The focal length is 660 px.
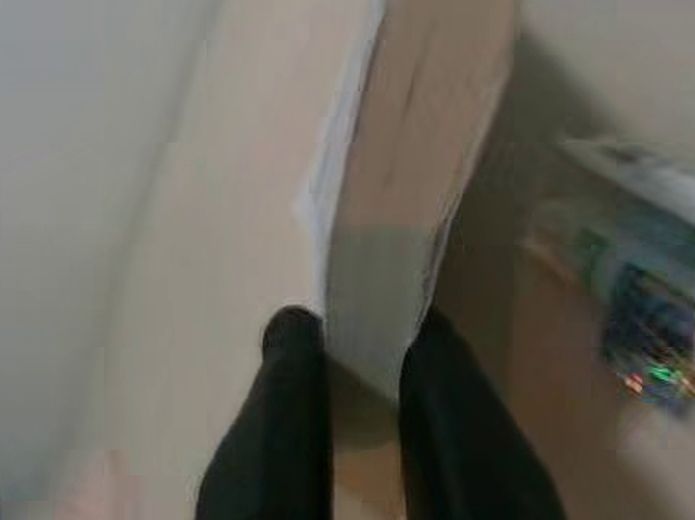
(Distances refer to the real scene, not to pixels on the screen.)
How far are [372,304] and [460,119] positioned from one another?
0.087ft

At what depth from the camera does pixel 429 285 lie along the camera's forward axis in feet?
0.282

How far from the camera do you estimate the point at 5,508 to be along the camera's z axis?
0.851 metres

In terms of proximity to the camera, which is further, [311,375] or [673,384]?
[673,384]

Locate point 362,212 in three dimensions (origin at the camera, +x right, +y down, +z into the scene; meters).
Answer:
(0.002, -0.006, 0.084)

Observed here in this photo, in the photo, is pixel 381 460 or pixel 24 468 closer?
pixel 381 460

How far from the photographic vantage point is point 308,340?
8.7 centimetres

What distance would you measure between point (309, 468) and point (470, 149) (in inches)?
1.74

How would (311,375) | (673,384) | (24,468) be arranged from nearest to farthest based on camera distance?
(311,375) < (673,384) < (24,468)

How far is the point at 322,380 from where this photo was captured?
8.1 centimetres

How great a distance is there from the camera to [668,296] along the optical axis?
0.341 ft

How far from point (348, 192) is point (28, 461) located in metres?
0.909

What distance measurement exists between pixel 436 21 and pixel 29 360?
851mm

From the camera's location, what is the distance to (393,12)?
8.3 centimetres

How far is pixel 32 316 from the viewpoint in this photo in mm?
792

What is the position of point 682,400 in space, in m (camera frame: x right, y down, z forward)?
(0.050, 0.021, 0.100)

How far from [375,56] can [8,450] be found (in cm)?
91.5

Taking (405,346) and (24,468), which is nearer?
(405,346)

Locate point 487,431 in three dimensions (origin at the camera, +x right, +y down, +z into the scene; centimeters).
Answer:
(1.5, 1.8, 7.1)

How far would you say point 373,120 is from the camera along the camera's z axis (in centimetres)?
8.4

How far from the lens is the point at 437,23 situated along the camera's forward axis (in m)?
0.082

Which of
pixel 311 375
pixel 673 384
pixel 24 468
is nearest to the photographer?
pixel 311 375
